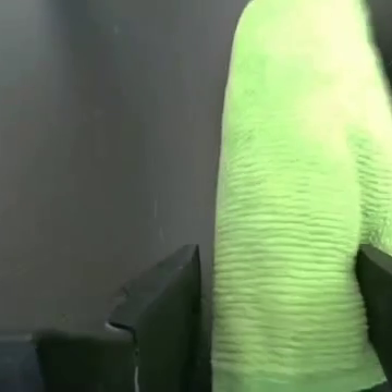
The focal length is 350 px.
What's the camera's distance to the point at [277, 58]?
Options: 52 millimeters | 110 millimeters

110 millimeters

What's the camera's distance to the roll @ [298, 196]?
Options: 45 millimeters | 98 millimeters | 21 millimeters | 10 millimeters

98 millimeters

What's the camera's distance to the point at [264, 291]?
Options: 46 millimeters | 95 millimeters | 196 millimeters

95 millimeters

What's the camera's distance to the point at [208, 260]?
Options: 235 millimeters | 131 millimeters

131 millimeters

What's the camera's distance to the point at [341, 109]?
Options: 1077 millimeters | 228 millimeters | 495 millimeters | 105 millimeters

105 millimeters

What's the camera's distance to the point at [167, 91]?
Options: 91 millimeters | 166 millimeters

166 millimeters

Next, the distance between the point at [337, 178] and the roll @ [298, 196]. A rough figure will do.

13 millimeters.

